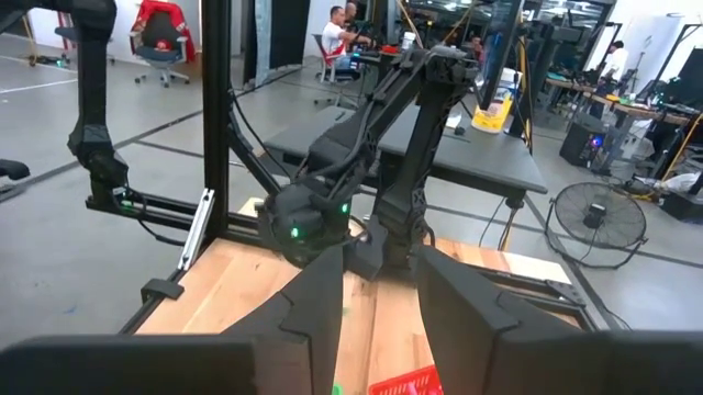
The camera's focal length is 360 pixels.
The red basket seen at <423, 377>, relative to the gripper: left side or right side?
right
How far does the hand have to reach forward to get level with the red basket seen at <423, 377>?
251 millimetres
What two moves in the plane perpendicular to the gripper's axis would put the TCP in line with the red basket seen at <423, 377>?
right: 87 millimetres / down: 320 millimetres
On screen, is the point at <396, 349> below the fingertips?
yes
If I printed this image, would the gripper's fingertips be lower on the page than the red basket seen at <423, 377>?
no
